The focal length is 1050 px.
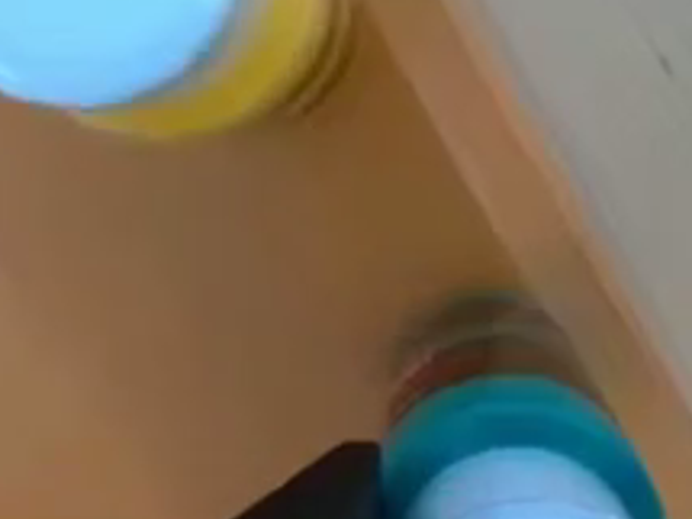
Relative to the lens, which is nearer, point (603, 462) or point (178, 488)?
point (603, 462)

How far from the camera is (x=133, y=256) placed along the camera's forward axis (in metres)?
0.186

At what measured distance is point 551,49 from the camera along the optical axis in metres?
0.175

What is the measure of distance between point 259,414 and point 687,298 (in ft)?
0.259

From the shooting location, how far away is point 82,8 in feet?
0.262

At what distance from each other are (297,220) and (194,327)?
2.6 centimetres

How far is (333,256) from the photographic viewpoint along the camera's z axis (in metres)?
0.183

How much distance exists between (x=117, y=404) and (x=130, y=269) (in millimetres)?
25

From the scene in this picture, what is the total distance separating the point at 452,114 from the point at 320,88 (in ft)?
0.115

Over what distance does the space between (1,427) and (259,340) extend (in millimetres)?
49

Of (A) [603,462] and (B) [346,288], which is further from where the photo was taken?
(B) [346,288]

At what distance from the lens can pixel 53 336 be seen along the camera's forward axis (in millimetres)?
189

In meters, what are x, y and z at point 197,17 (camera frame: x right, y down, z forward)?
(-0.011, -0.018, 0.080)

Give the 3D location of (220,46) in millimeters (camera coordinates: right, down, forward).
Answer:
(-10, -17, 84)

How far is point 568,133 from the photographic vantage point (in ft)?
0.581

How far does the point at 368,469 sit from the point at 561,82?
99 millimetres

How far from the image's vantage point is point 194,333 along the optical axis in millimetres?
187

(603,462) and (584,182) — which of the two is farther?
(584,182)

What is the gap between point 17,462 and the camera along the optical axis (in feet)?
0.634

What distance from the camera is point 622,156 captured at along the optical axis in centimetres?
17.7

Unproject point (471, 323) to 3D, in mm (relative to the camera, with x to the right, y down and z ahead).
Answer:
(22, 11, 183)
